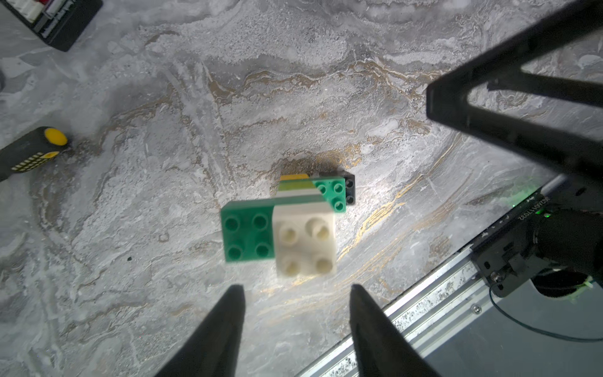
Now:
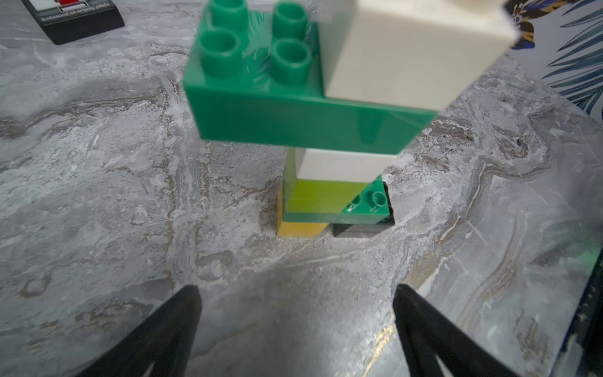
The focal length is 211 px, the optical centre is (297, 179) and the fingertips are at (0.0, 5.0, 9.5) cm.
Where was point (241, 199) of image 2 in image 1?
[256, 179]
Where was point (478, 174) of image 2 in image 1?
[456, 132]
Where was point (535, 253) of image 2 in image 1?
[474, 196]
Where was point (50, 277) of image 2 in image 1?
[168, 233]
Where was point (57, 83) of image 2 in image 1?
[93, 99]
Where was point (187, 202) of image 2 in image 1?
[222, 186]
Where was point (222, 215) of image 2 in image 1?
[245, 192]
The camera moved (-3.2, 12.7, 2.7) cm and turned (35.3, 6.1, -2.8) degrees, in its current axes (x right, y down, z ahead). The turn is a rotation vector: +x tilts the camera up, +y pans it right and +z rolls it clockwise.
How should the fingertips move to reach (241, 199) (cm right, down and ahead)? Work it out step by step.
Match in image 1: (256, 179)
Lens distortion: small
Without the rotation = (256, 179) rotated by (-35.3, -6.1, 2.8) degrees = (215, 327)
Parallax in y = 327 - 199 = 128 px
Pixels from centre = 327 - 179 = 148 px
Depth = (focal length · move down - pixels from centre · move ahead) / parallax = (211 · 12.7 - 148 · 2.7) / 128 = (2679.7 - 399.6) / 128 = 2280.1 / 128 = 17.8 cm
Right of the camera ≈ -4.7 cm
Down from the camera ≈ 1.5 cm
Offset = (right, down, depth) - fingertips = (-4.7, 1.5, 17.8) - (0.0, 5.0, 9.5) = (-4.7, -3.5, 8.3) cm
Is that point where the fingertips would close? no
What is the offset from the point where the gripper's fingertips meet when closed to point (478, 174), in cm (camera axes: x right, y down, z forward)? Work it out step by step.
Match in image 1: (456, 132)
Lens distortion: small
Without the rotation = (456, 132) rotated by (-35.3, -6.1, 2.8) degrees = (431, 274)
Parallax in y = 274 - 174 = 100 px
Pixels from centre = 274 - 179 = 95 px
Depth = (focal length · move down - pixels from centre · move ahead) / parallax = (211 · 12.7 - 95 · 2.7) / 100 = (2679.7 - 256.5) / 100 = 2423.2 / 100 = 24.2 cm
Right of the camera = (x - centre x) · depth / focal length = (478 - 297) · 24.2 / 211 = 20.8 cm
Down from the camera = (y - centre y) · depth / focal length = (174 - 179) · 24.2 / 211 = -0.6 cm
Offset = (right, down, depth) - fingertips = (20.8, -0.6, 24.2) - (0.0, 5.0, 9.5) = (20.8, -5.6, 14.7) cm
Is that point where the fingertips would close? no
